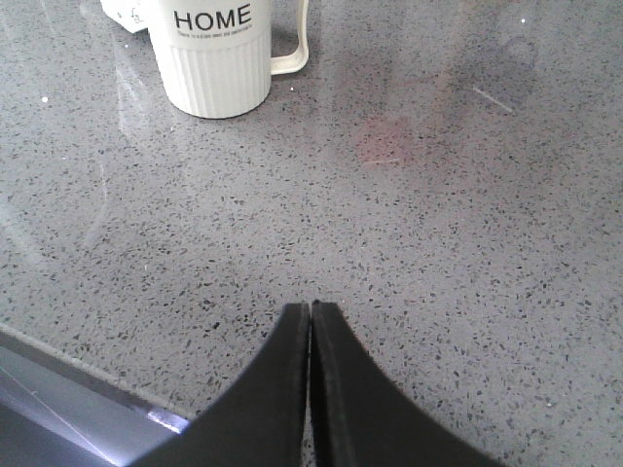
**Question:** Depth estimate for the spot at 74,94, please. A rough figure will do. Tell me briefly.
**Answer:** The spot at 74,94 sits about 34 cm away.

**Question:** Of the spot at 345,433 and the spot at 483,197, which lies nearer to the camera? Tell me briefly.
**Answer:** The closer one is the spot at 345,433.

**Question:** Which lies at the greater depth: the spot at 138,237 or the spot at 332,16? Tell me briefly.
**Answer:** The more distant is the spot at 332,16.

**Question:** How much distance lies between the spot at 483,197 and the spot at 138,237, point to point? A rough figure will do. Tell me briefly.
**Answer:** Close to 20 cm.

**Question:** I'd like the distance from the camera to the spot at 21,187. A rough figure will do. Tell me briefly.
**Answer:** The camera is 29 cm from the spot at 21,187.

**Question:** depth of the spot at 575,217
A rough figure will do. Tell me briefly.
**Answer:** About 29 cm from the camera.

